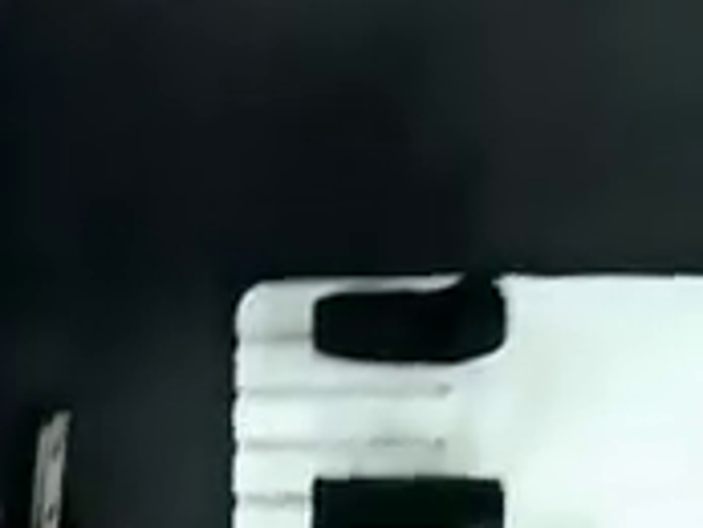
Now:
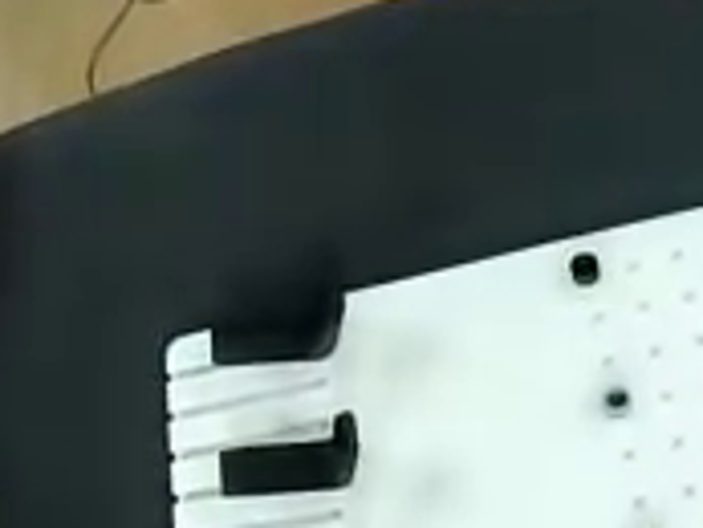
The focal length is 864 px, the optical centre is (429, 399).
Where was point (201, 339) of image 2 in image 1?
[296, 298]
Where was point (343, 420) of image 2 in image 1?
[481, 481]
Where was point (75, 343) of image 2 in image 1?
[110, 248]
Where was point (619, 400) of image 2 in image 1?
out of view
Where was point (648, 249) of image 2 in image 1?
out of view
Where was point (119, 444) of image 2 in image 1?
[163, 399]
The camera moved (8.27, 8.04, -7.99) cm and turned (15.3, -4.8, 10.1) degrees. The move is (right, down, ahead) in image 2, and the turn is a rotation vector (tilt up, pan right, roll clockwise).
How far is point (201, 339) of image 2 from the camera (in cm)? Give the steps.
Same point in image 1: (296, 298)
Lens distortion: small
With the camera's turn undone = (296, 298) rotated by (-15.3, 4.8, -10.1) degrees = (373, 548)
Shift in y = 548 - 339 = 209 px
Pixels from centre = 548 - 399 = 149 px
Depth = (focal length * move down - pixels from centre * move ahead) / shift = (864 * 8.04 - 149 * (-7.99)) / 209 = (6946.56 - (-1190.51)) / 209 = 8137.07 / 209 = 38.9 cm
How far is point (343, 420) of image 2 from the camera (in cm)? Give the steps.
Same point in image 1: (481, 481)
Lens distortion: small
With the camera's turn undone = (481, 481) rotated by (-15.3, 4.8, -10.1) degrees = (596, 709)
Shift in y = 709 - 420 = 289 px
Pixels from centre = 709 - 399 = 310 px
Depth = (focal length * move down - pixels from centre * move ahead) / shift = (864 * 8.04 - 310 * (-7.99)) / 289 = (6946.56 - (-2476.9)) / 289 = 9423.46 / 289 = 32.6 cm
